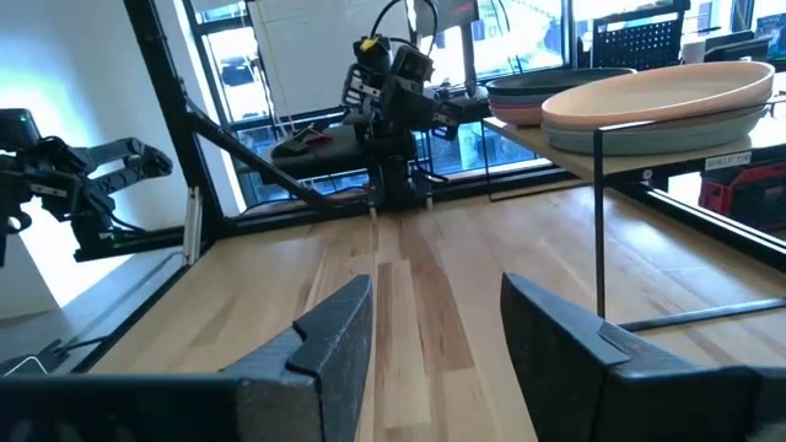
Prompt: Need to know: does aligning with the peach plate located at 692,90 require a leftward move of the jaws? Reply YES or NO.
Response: NO

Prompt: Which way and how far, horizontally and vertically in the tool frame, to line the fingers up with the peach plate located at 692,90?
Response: Right by 0.281 meters, up by 0.040 meters.

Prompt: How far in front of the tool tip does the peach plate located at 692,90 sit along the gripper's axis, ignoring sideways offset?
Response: 0.323 meters.

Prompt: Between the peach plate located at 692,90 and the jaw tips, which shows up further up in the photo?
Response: The peach plate located at 692,90.

